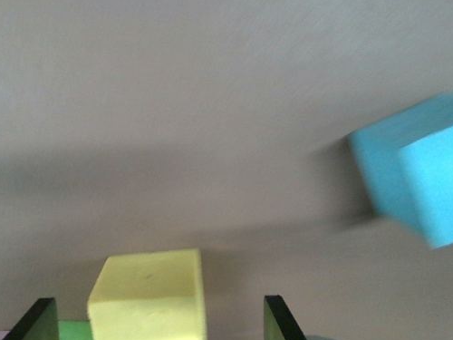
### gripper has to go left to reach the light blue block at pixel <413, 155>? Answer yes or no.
no

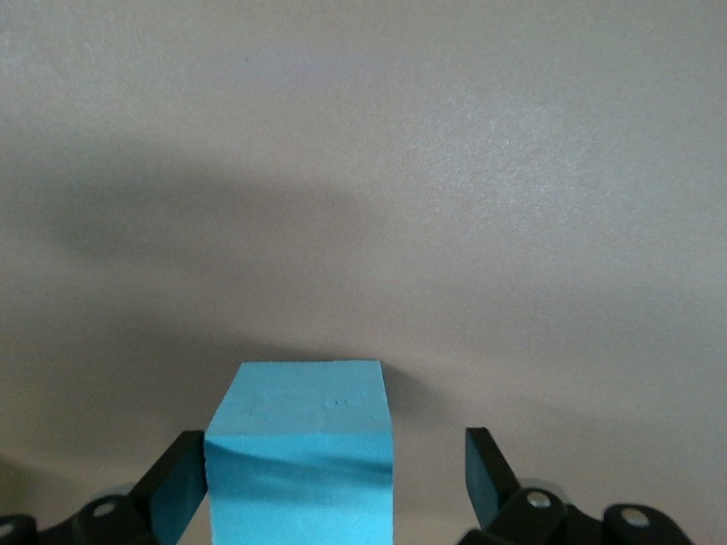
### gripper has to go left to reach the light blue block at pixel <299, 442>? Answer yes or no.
yes

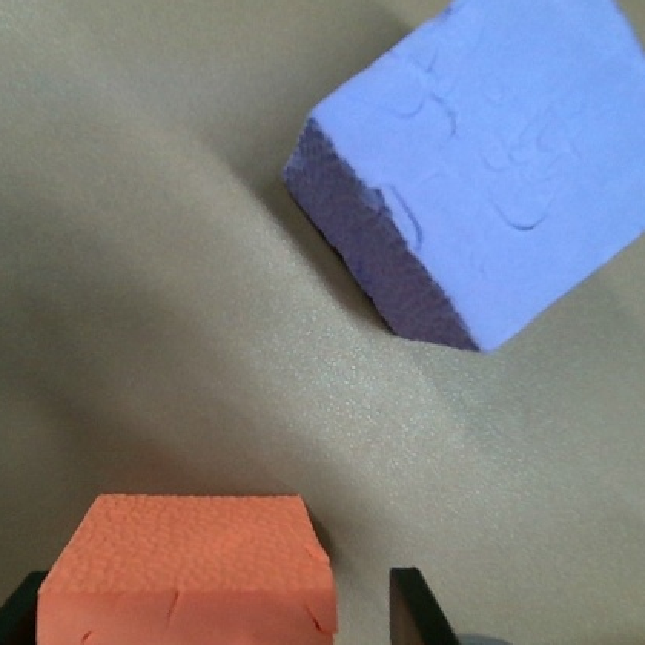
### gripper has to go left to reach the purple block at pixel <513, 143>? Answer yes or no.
no

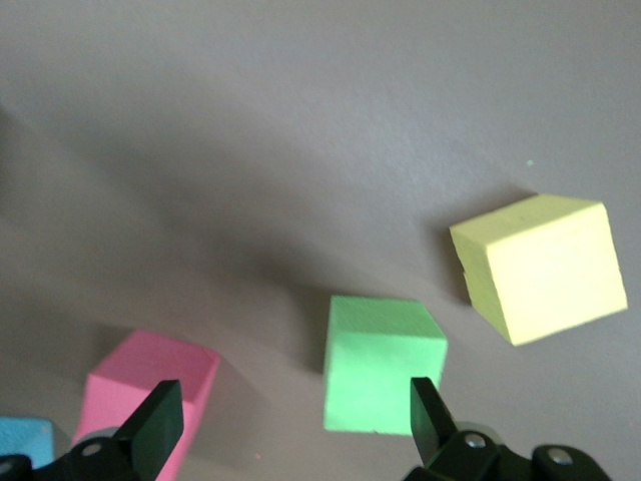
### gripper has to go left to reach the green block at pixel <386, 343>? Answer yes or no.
no

